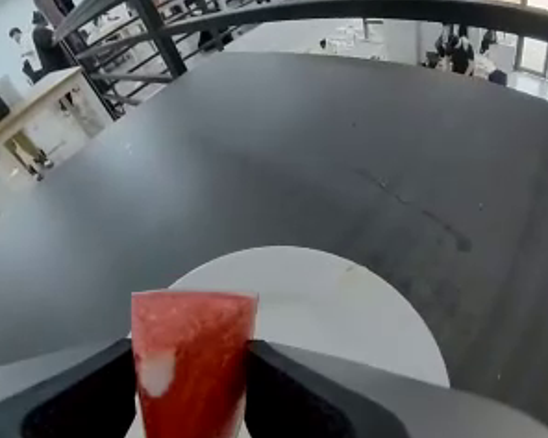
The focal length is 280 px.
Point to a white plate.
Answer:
(358, 309)

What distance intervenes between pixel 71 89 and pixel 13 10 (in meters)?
5.701

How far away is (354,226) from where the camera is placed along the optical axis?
0.164 metres

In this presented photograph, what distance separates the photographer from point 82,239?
0.656 ft

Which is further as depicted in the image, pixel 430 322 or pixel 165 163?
pixel 165 163

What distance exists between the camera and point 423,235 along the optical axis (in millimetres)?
152

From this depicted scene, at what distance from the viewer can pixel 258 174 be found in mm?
207

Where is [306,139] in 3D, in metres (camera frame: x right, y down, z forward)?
(0.027, -0.062, 0.222)

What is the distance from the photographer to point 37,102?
0.942 metres

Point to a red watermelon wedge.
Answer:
(191, 413)

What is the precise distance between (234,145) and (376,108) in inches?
4.83

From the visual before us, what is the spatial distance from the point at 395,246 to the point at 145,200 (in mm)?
184

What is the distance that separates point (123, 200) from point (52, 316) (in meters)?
0.115

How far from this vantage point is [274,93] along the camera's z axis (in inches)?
11.05

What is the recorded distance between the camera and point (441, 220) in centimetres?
15.4

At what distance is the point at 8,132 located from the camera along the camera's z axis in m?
0.892

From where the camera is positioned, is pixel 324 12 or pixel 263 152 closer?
pixel 263 152

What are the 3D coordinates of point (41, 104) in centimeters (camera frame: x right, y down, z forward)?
(-105.3, -55.8, 95.6)

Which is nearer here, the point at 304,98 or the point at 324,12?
the point at 304,98
